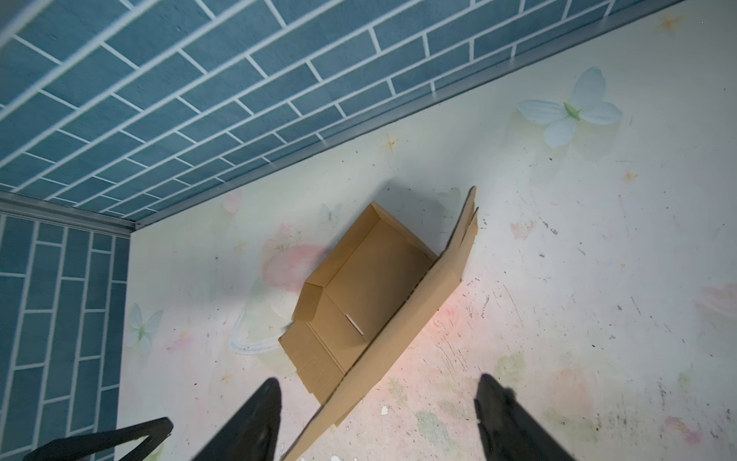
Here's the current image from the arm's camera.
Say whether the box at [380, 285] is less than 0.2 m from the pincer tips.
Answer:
no
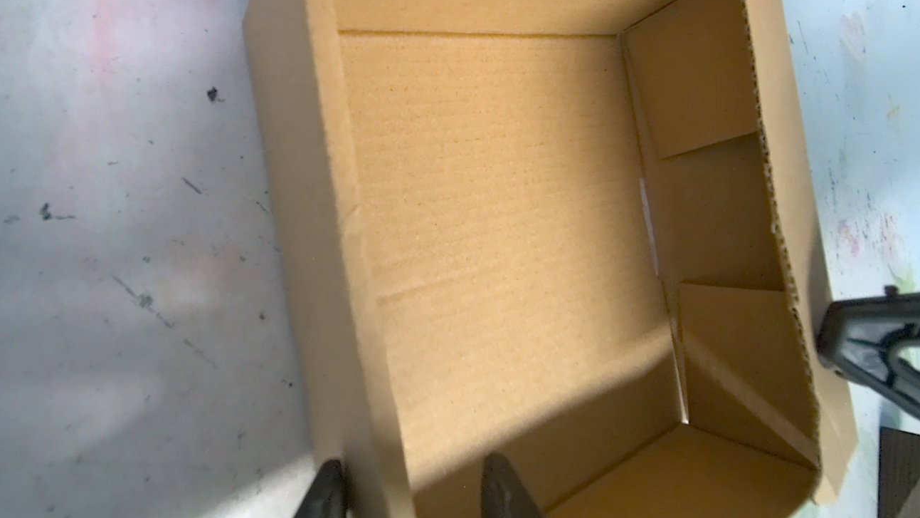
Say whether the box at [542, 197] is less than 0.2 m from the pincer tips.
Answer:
yes
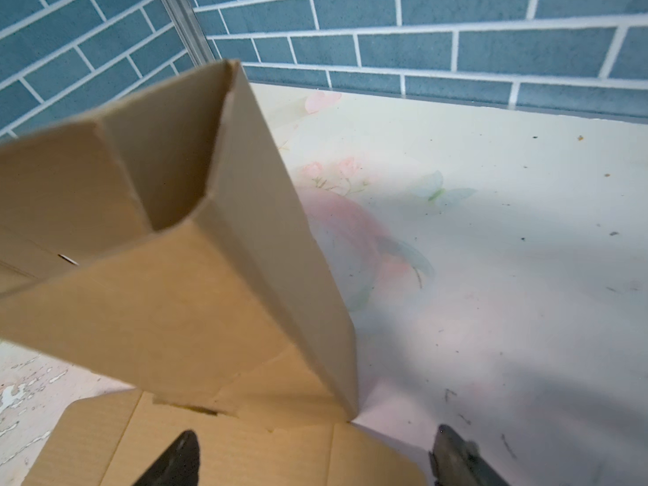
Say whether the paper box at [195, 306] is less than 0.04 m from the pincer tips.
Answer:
no
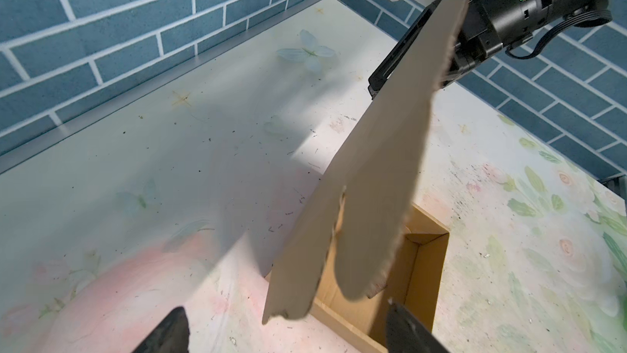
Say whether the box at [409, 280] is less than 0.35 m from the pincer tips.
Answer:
yes
